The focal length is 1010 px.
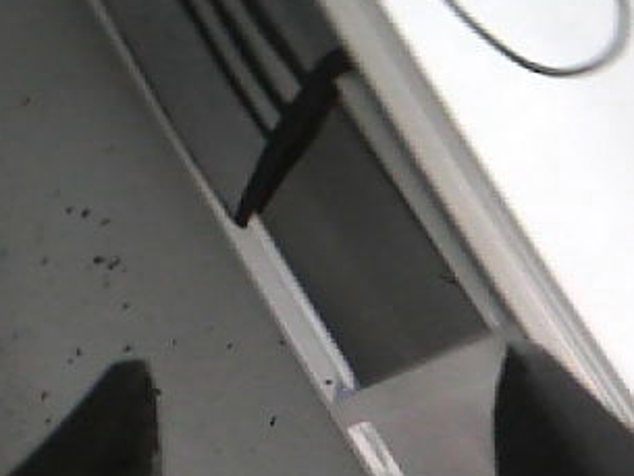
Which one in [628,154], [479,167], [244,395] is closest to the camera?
[628,154]

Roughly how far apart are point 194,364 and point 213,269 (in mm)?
107

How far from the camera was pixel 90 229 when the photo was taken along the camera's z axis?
44.31 inches

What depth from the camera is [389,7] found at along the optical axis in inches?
13.07

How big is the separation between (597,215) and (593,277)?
0.067 ft

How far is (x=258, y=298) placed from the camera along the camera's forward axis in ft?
3.778

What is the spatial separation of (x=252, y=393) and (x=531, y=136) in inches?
33.30

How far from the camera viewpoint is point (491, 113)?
0.322 metres

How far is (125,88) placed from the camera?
1168mm

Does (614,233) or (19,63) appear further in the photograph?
(19,63)

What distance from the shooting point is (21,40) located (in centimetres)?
115.4

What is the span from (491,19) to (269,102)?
22.6cm

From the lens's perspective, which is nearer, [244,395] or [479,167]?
[479,167]

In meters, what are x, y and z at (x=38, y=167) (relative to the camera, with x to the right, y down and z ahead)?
(-0.307, -0.079, 1.128)

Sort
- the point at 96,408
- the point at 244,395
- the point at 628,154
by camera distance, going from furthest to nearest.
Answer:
the point at 244,395 > the point at 628,154 > the point at 96,408

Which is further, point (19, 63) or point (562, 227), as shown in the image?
point (19, 63)

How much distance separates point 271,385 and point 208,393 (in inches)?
2.70

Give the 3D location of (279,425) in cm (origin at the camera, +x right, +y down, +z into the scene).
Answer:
(-4.0, 20.1, 112.4)

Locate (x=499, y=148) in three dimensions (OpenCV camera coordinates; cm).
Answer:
(5.9, -2.9, 32.4)

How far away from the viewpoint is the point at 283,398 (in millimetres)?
1133

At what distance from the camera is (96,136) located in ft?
3.773

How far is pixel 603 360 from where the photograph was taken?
32.3 centimetres

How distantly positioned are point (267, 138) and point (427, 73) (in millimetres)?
232
